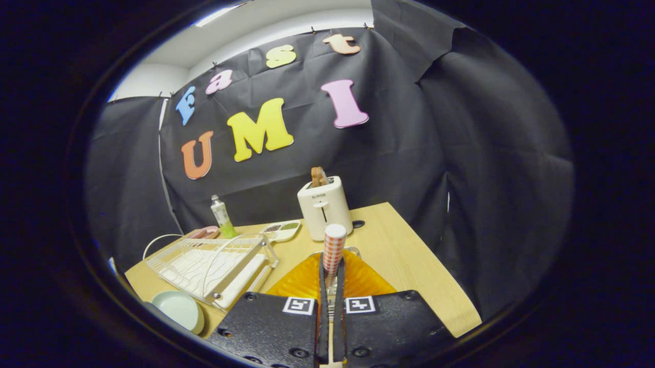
* **camera-to-white toaster distance:** 406 mm.
* **depth reading for point column 435, row 208:** 735 mm.
